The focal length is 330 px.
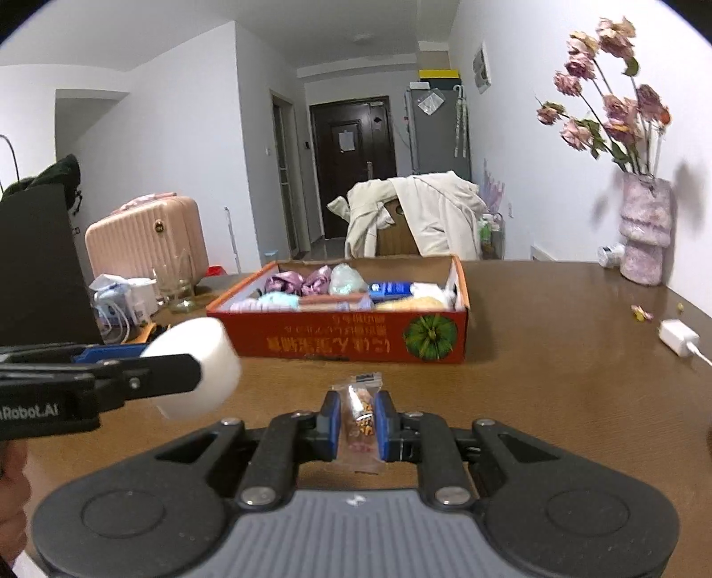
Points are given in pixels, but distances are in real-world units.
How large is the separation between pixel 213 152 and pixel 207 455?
3.150 meters

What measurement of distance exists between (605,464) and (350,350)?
293 mm

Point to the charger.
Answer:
[677,338]

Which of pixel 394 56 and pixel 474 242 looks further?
pixel 394 56

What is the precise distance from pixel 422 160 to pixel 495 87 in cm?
125.8

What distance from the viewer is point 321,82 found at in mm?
3861

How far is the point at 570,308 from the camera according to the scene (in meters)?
0.460

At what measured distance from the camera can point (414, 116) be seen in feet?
8.499

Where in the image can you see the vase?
(645, 231)

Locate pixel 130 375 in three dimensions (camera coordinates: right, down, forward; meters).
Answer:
(-0.089, 0.021, 0.106)

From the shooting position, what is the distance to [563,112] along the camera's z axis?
0.578 meters

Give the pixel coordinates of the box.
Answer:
[352,334]

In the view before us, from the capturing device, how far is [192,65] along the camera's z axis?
2.114 meters

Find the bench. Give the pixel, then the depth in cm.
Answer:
[556, 378], 31.0 cm

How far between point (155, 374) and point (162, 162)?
342.1 cm

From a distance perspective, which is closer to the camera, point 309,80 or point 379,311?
point 379,311

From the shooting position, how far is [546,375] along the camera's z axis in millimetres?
319

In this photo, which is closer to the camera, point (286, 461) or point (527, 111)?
point (286, 461)

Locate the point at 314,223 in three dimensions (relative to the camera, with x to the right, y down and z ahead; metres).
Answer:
(-0.625, -1.423, 4.640)

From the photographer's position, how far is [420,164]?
279.9 cm

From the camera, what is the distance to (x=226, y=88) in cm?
222.7
